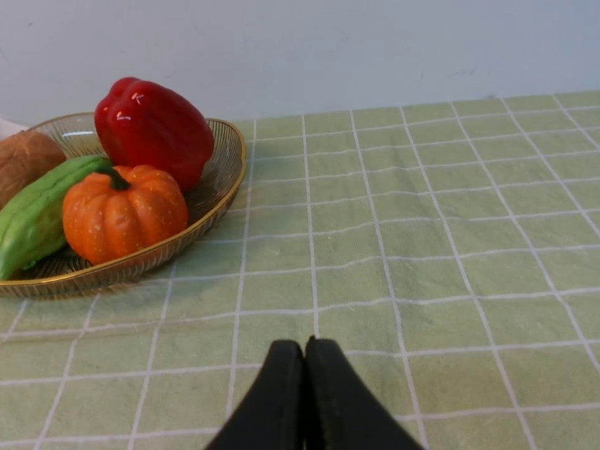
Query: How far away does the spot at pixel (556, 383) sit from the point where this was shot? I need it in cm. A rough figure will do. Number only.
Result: 29
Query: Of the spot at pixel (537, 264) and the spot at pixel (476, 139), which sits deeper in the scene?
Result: spot at pixel (476, 139)
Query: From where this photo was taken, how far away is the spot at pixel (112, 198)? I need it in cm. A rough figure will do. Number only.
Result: 37
